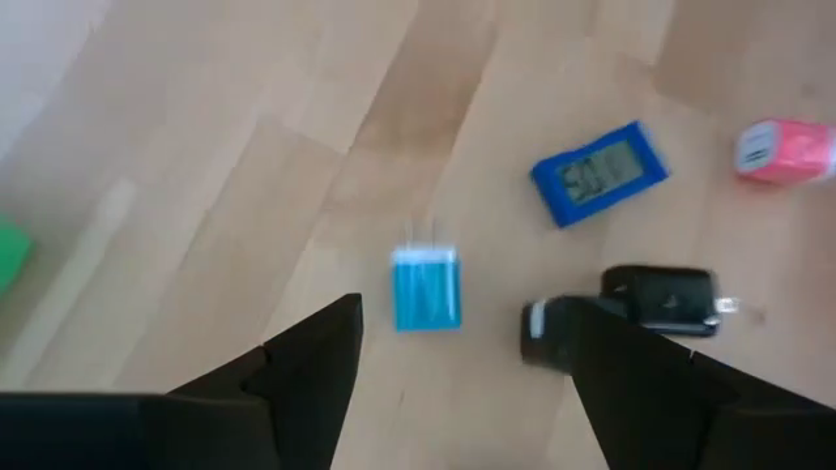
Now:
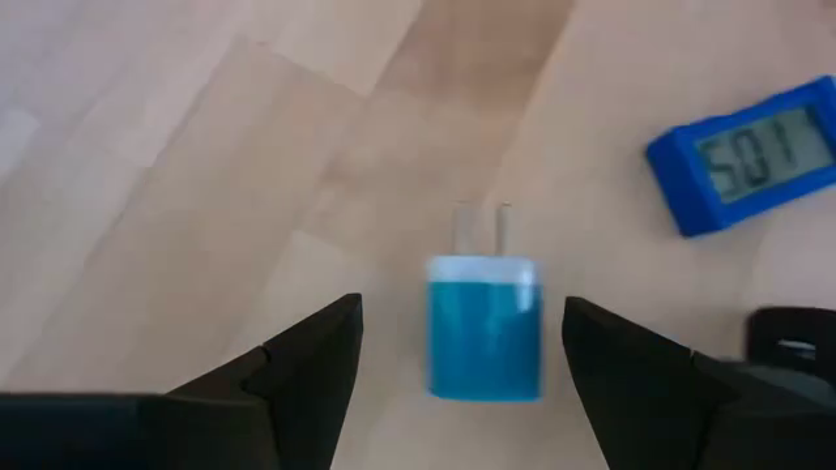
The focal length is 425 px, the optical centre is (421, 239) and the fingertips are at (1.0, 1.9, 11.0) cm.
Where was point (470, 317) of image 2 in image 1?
[417, 285]
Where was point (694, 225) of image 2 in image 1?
[561, 221]
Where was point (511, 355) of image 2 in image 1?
[443, 304]
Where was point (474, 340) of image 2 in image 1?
[420, 297]
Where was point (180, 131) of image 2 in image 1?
[227, 184]
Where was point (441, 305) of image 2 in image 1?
[399, 279]
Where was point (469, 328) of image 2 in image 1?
[417, 291]
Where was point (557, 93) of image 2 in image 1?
[471, 141]
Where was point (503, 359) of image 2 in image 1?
[438, 306]
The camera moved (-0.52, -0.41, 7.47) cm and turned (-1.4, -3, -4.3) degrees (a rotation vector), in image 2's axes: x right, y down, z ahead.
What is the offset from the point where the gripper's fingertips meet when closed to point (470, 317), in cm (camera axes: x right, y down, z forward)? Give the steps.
Same point in image 1: (417, 285)
Lens distortion: small
With the camera's turn undone = (417, 285) rotated by (1.4, 3, 4.3) degrees = (436, 275)
Shift in y = 275 − 317 = -42 px
Pixels from centre = 275 − 239 = 36 px
Depth = (focal length × move down − pixels from centre × move ahead) / shift = (425 × (-0.41) − 36 × 7.47) / (-42) = (-174.25 − 268.92) / (-42) = -443.17 / (-42) = 10.6 cm
Right of the camera = (x − centre x) × depth / focal length = (470 − 421) × 10.6 / 425 = 1.2 cm
Down from the camera = (y − centre y) × depth / focal length = (317 − 239) × 10.6 / 425 = 1.9 cm
Offset = (right, down, depth) − fingertips = (1.2, 1.9, 10.6) − (1.0, 1.9, 11.0) = (0.2, 0.0, -0.4) cm
Would the fingertips close on that exact spot? yes
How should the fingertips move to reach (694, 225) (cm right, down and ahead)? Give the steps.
Same point in image 1: (561, 221)
Lens distortion: small
With the camera's turn undone = (561, 221) rotated by (1.4, 3, 4.3) degrees = (588, 222)
Shift in x = 588 − 694 = -106 px
Pixels from centre = 588 − 421 = 167 px
Depth = (focal length × move right − pixels from centre × move ahead) / shift = (425 × (-0.52) − 167 × 7.47) / (-106) = (-221 − 1247.49) / (-106) = -1468.49 / (-106) = 13.9 cm
Right of the camera = (x − centre x) × depth / focal length = (694 − 421) × 13.9 / 425 = 8.9 cm
Down from the camera = (y − centre y) × depth / focal length = (225 − 239) × 13.9 / 425 = -0.5 cm
Offset = (right, down, depth) − fingertips = (8.9, -0.5, 13.9) − (1.0, 1.9, 11.0) = (7.9, -2.4, 2.9) cm
Would the fingertips close on that exact spot? no
